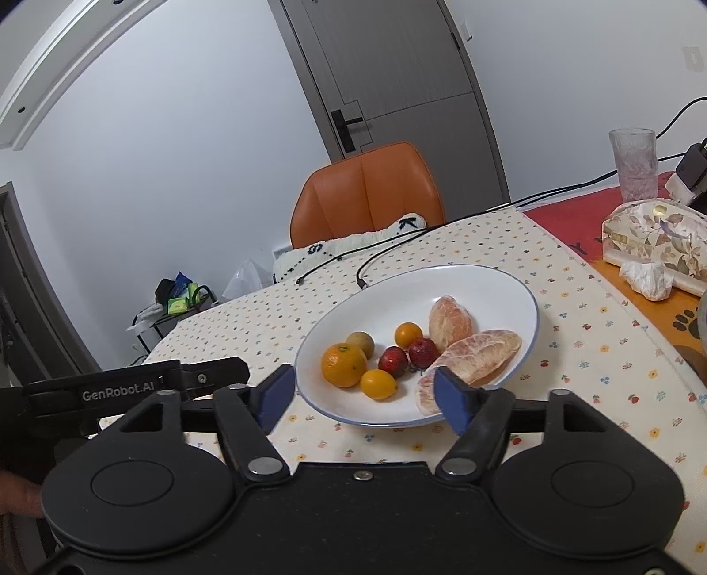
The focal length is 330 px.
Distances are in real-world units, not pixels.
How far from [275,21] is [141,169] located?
3.834 ft

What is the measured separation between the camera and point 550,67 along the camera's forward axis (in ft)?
2.52

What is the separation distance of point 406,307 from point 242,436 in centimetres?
28.0

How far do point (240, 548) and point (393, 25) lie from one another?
6.193 feet

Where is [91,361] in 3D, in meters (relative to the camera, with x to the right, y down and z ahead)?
(-2.209, 0.555, 1.972)

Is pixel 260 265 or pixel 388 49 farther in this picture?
pixel 260 265

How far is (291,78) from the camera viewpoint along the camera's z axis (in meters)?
1.42

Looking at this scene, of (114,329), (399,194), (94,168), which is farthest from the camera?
(114,329)

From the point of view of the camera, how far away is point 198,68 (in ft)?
4.45

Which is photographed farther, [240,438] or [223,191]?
[223,191]

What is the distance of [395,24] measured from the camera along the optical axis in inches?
50.38

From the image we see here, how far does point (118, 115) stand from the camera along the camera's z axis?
1.42 metres

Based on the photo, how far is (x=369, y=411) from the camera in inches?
9.31

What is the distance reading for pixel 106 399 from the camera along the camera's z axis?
109mm

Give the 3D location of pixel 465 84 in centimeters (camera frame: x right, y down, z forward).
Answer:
(52.9, -108.2, 141.3)

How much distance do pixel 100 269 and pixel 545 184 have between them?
2801 millimetres

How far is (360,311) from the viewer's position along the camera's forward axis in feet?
1.12

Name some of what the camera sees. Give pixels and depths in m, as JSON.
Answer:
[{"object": "white plate", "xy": [424, 292], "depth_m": 0.336}]
